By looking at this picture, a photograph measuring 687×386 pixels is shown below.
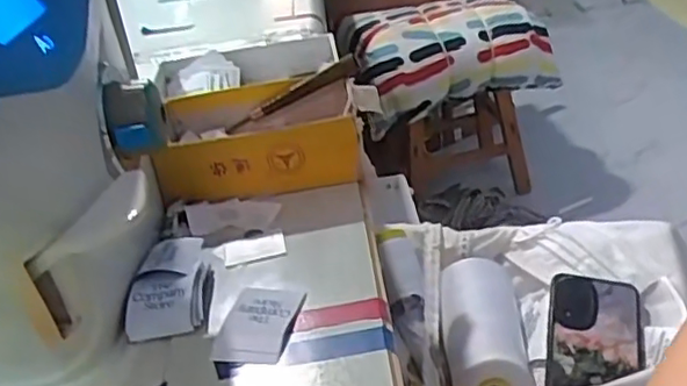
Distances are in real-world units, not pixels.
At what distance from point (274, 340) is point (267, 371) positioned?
2.3 centimetres

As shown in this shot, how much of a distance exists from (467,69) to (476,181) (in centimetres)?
34.5

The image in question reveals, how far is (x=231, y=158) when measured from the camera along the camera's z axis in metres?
0.498

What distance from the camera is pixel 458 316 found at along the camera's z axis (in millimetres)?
661

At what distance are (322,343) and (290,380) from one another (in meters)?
0.030

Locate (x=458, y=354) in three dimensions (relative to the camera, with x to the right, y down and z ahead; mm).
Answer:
(105, 147, 655)

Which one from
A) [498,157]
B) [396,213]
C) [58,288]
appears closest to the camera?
[58,288]

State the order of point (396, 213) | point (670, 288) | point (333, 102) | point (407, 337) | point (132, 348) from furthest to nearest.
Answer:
point (396, 213) → point (407, 337) → point (670, 288) → point (333, 102) → point (132, 348)

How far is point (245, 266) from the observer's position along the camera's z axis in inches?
17.70

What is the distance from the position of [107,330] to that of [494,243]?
49.0 cm

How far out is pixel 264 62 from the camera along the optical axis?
0.674 m

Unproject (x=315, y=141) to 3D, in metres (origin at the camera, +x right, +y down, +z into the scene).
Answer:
(-0.020, -0.036, 0.496)

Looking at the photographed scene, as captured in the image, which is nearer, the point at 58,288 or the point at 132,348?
the point at 58,288

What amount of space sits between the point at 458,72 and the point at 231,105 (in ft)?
4.082

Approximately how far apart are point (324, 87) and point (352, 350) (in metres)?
0.246

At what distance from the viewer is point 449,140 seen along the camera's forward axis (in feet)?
7.432

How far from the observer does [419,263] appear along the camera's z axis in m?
0.761

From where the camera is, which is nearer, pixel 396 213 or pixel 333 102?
pixel 333 102

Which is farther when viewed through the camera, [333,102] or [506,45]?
[506,45]

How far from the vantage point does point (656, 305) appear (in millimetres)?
653

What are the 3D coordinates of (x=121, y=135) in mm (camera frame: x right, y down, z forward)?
(-121, -31, 389)

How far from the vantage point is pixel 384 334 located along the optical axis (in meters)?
0.381

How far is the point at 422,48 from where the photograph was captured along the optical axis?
5.761 feet
